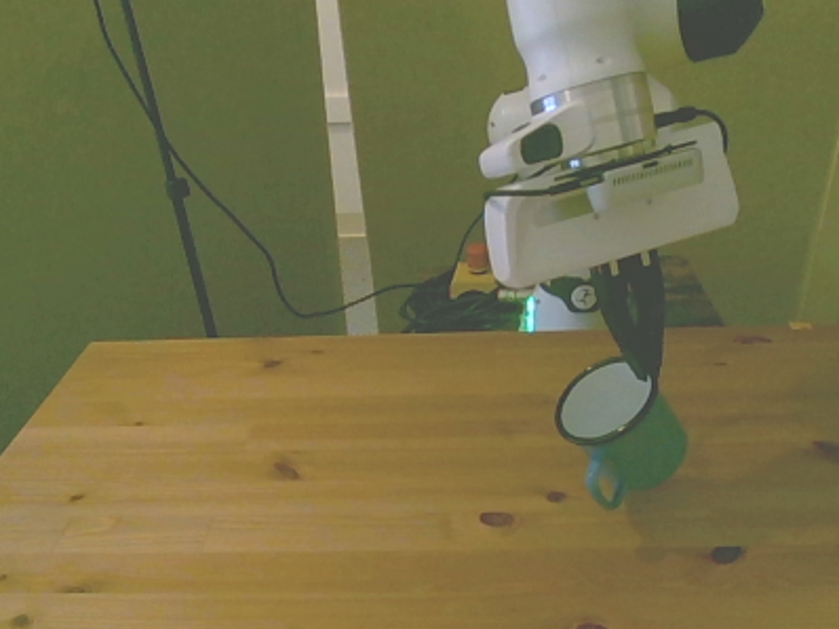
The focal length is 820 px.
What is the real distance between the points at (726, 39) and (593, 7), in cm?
12.2
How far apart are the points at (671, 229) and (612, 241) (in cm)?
5.0
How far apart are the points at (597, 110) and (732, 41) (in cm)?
13.5
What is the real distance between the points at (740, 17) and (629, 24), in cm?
9.1
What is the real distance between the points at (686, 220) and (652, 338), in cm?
9.2
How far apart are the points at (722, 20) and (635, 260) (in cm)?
17.9
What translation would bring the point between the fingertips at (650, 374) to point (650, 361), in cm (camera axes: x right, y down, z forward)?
-0.3, -0.9, -1.4
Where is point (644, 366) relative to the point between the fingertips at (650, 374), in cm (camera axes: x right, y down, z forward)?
-0.8, -0.6, -1.5
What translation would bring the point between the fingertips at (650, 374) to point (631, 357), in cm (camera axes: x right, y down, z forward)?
-1.5, -1.3, -0.1
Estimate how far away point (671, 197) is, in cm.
61.3
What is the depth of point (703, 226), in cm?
62.5
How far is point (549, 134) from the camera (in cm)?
56.2
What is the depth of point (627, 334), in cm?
63.5
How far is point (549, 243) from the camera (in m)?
0.591
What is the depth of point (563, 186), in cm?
58.0
